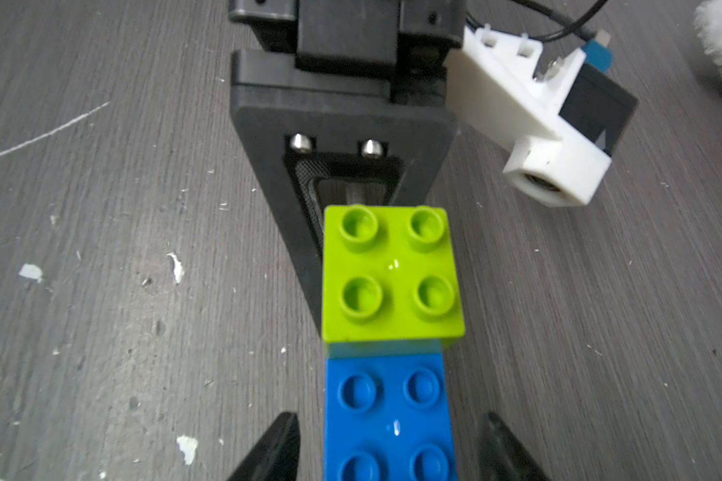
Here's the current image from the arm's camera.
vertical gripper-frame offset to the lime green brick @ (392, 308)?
0.041 m up
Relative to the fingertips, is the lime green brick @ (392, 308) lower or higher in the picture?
higher
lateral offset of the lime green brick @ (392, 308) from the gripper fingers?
0.002 m left
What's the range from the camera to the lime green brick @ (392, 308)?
approx. 0.075 m
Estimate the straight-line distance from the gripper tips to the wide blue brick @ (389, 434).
approx. 0.020 m
